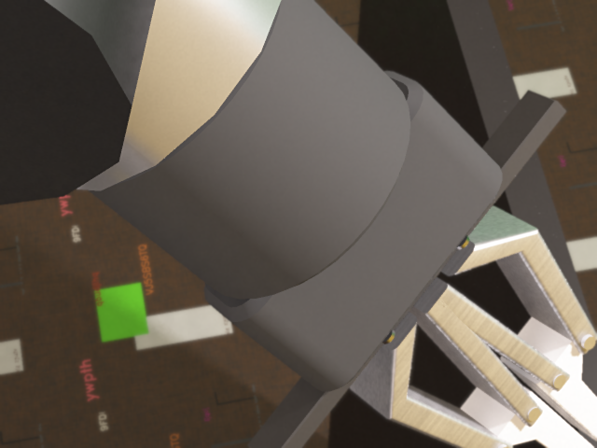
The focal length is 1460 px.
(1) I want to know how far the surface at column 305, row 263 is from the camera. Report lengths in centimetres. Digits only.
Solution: 36.3
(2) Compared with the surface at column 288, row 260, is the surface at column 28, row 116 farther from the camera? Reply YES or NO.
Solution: NO.
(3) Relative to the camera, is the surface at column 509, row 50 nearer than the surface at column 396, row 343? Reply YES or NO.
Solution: NO.
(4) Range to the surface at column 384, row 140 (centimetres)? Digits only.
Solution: 36.4
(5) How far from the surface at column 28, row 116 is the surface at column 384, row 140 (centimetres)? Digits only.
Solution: 10.0
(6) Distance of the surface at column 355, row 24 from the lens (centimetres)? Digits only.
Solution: 204.6
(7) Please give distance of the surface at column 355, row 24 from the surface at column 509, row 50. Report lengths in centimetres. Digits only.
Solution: 21.7
